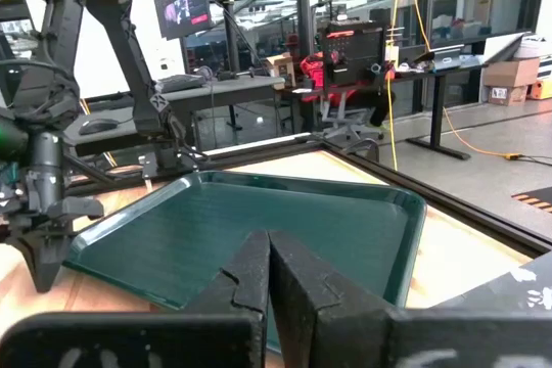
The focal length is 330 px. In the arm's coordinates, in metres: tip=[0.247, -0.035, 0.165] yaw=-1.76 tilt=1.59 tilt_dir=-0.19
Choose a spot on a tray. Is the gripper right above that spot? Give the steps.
Tray: at (155, 249)
Where the gripper would land: below the image
Error right in the image ≈ -0.151 m
Error up in the image ≈ 0.309 m
Image right, in the arm's axes = (cos(yaw), sin(yaw)) = (cos(-1.76), sin(-1.76)) = (-0.188, -0.982)
Image up, in the arm's axes = (-sin(yaw), cos(yaw)) = (0.982, -0.188)
Move = error right * image right + error up * image up = -0.151 * (-0.188, -0.982) + 0.309 * (0.982, -0.188) = (0.332, 0.090) m
Goal = tip + move = (0.247, -0.035) + (0.332, 0.090) = (0.579, 0.055) m
Length of the move = sqrt(0.332^2 + 0.090^2) = 0.344 m
Lined up (within 0.02 m)? 0.344 >= 0.02, so no
